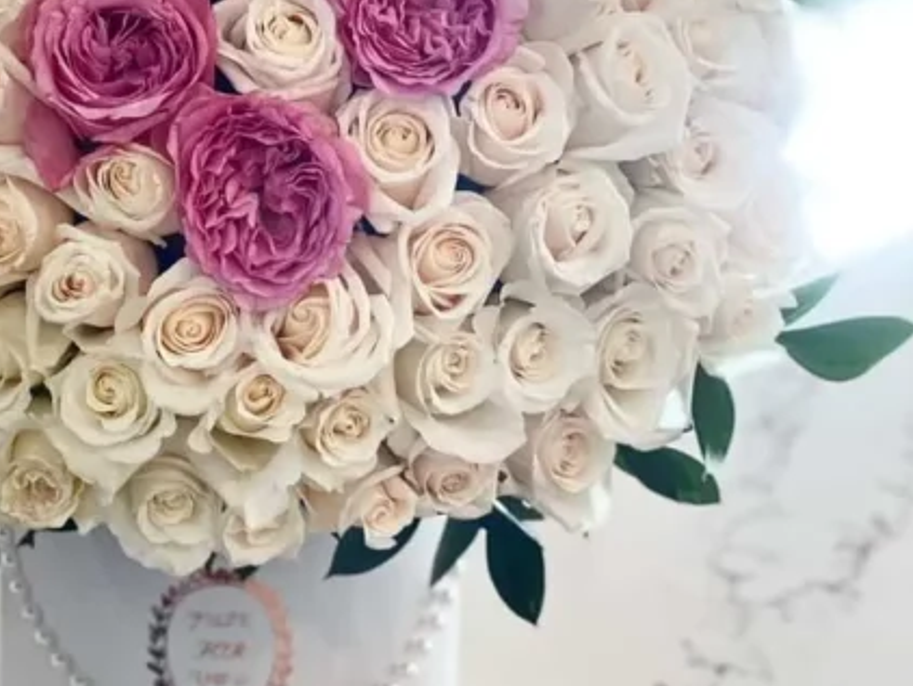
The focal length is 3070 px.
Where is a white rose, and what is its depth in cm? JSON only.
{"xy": [639, 364], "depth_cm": 118.0}
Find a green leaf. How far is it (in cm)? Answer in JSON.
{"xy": [844, 345], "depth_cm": 124.7}
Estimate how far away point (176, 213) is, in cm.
113.9
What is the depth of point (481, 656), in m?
1.459
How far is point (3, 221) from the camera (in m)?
1.139
